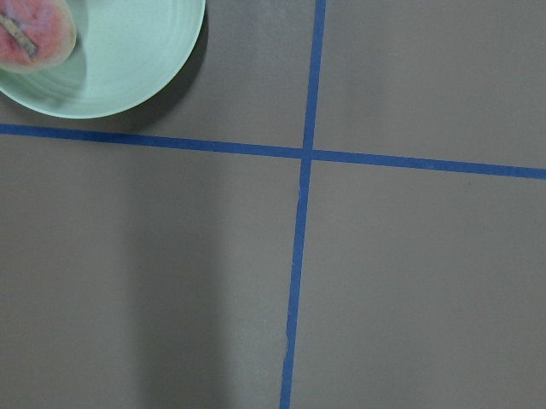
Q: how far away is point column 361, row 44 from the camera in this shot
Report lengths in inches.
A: about 15.7 inches
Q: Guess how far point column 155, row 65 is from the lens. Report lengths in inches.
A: about 15.2 inches
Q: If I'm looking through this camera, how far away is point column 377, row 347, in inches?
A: about 16.5 inches
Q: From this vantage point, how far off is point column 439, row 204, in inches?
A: about 16.2 inches
